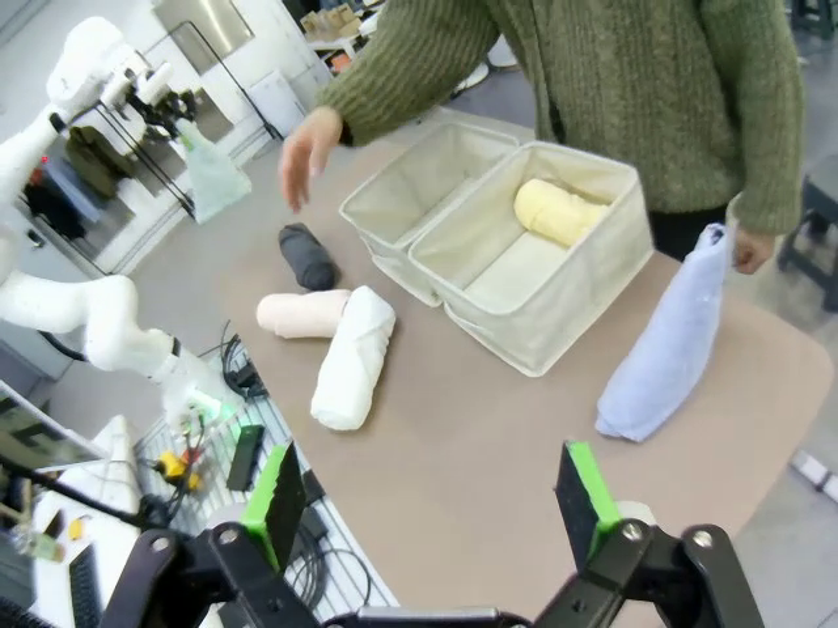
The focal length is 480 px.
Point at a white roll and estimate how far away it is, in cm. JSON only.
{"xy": [342, 402], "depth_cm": 65.2}
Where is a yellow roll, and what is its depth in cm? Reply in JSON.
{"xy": [551, 212], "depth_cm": 67.8}
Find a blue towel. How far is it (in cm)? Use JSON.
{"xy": [664, 365], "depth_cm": 46.3}
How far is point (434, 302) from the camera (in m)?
0.77
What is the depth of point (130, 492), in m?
0.96
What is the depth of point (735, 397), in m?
0.48
